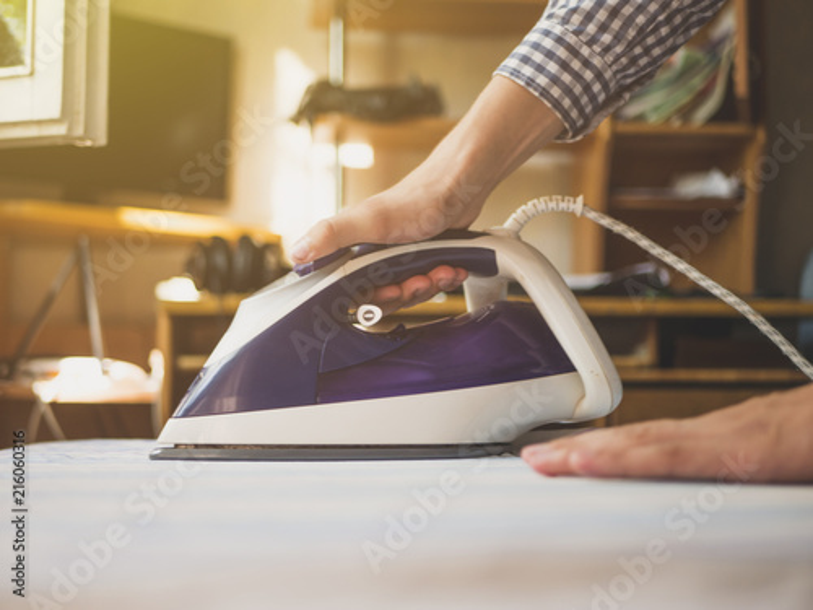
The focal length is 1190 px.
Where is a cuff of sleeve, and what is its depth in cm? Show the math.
Pixel: (561, 77)
Edge pixels: (526, 36), (600, 116)
Size in pixels = √((600 - 526)² + (116 - 36)²) = 109 px
Actual size ≈ 7.2 cm
Distance from the camera = focal length · actual size / size in pixels = 1190 · 7.2 / 109 = 78.6 cm
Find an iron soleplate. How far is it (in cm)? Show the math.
Pixel: (326, 453)
Edge pixels: (150, 453), (511, 446)
Size in pixels = √((511 - 150)² + (453 - 446)²) = 361 px
Actual size ≈ 21.7 cm
Distance from the camera = focal length · actual size / size in pixels = 1190 · 21.7 / 361 = 71.5 cm
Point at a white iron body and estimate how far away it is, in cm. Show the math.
Pixel: (420, 405)
Edge pixels: (186, 399), (599, 340)
Size in pixels = √((599 - 186)² + (399 - 340)²) = 417 px
Actual size ≈ 26.1 cm
Distance from the camera = focal length · actual size / size in pixels = 1190 · 26.1 / 417 = 74.5 cm
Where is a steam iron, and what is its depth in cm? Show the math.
Pixel: (399, 370)
Edge pixels: (181, 402), (594, 331)
Size in pixels = √((594 - 181)² + (402 - 331)²) = 419 px
Actual size ≈ 26.3 cm
Distance from the camera = focal length · actual size / size in pixels = 1190 · 26.3 / 419 = 74.7 cm
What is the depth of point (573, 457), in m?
0.64
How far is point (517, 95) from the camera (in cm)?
78.5
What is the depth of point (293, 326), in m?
0.74
